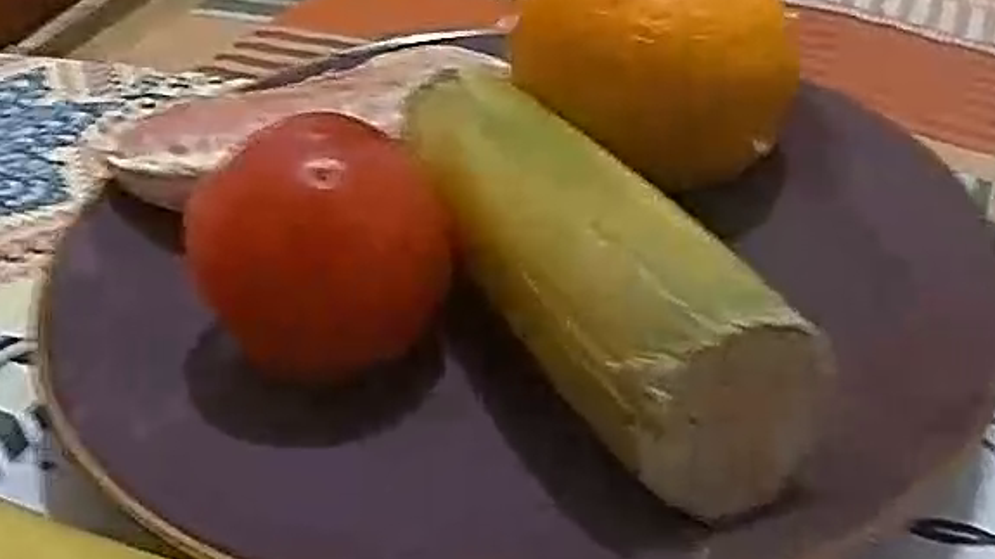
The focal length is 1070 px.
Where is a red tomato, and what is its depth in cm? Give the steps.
Pixel: (320, 237)
Endpoints: (246, 144), (401, 355)
Apparent size = √((401 - 246)² + (355 - 144)²) = 262 px
Actual size ≈ 4.6 cm
Depth = focal length · actual size / apparent size = 1070 · 4.6 / 262 = 18.8 cm
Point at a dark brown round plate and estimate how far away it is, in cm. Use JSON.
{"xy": [445, 495], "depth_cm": 17.5}
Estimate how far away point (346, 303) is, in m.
0.18
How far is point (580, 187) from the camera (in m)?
0.17
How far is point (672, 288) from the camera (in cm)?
14.9
